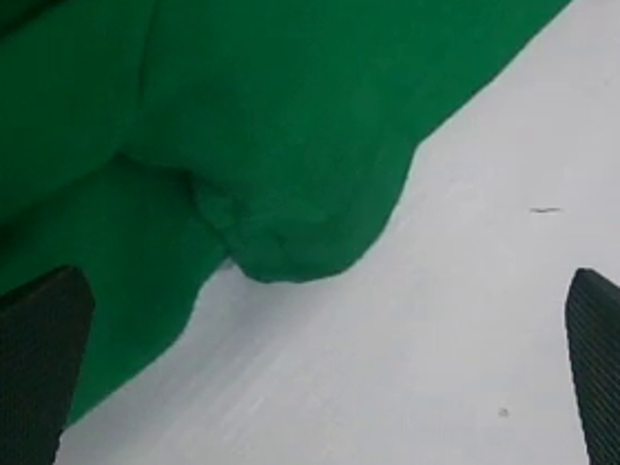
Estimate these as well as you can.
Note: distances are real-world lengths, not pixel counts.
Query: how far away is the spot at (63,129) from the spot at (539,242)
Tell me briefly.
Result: 19.5 cm
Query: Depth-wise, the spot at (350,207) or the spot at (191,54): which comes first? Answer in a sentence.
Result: That would be the spot at (191,54).
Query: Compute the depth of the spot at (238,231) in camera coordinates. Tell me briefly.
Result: Approximately 18.8 cm.
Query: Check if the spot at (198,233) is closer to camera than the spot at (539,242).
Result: Yes.
